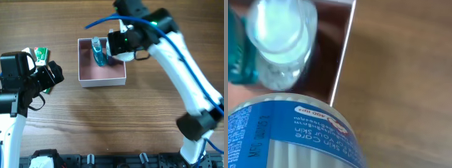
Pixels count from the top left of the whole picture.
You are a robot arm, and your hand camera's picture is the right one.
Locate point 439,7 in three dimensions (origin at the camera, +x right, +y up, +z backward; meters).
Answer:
(0.110, 0.088, -0.348)

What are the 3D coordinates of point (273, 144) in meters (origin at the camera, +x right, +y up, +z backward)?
(-0.022, -0.020, -0.086)

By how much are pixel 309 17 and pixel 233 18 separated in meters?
0.06

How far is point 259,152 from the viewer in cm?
8.2

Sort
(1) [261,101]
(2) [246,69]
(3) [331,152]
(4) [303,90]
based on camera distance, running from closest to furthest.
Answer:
(3) [331,152] → (1) [261,101] → (2) [246,69] → (4) [303,90]

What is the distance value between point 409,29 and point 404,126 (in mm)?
114

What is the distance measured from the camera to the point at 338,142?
99 mm

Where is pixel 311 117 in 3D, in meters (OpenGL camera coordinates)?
(-0.011, -0.013, -0.106)

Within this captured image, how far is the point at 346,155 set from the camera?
93 mm

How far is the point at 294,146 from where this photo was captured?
8.8 cm

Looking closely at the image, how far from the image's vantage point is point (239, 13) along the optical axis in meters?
0.32

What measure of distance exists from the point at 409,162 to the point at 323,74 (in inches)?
5.80

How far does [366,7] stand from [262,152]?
286 mm

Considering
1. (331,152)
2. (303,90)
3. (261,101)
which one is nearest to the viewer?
(331,152)

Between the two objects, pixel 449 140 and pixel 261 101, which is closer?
pixel 261 101

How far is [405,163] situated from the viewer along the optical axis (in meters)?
0.34

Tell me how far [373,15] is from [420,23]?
0.180 ft

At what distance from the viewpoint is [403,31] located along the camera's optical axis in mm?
343

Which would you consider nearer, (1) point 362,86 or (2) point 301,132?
(2) point 301,132

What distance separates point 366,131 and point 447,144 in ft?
0.31

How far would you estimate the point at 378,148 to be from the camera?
33.8 cm

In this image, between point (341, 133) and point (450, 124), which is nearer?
point (341, 133)

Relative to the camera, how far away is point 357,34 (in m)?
0.34
